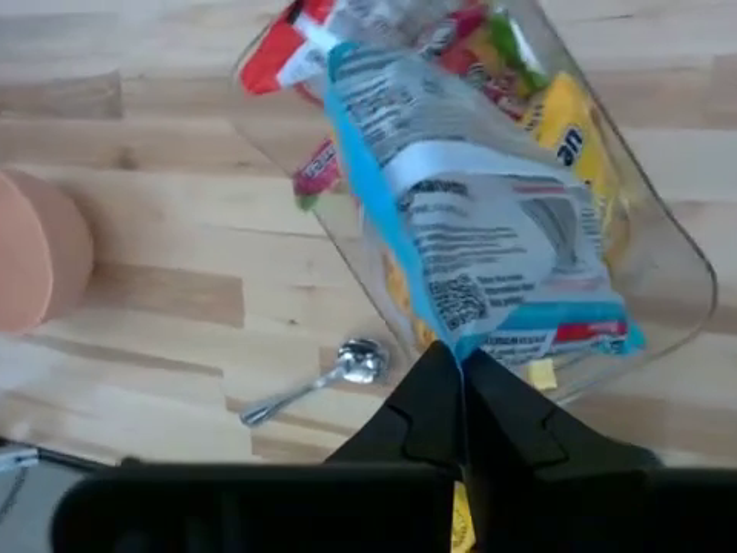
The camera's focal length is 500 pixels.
- What's farther from the viewpoint: point (525, 443) or point (290, 475)?
- point (525, 443)
- How far does point (114, 278) lie from the point of view of this shot?
- approximately 50.4 cm
- What is the depth value of point (710, 424)?
- approximately 32.8 cm
- Not the pixel distance, the real one: how far is point (89, 65) from point (114, 278)?
- approximately 19.4 cm
- does point (9, 266) exceed 80 cm in distance from the camera
(Y/N)
- N
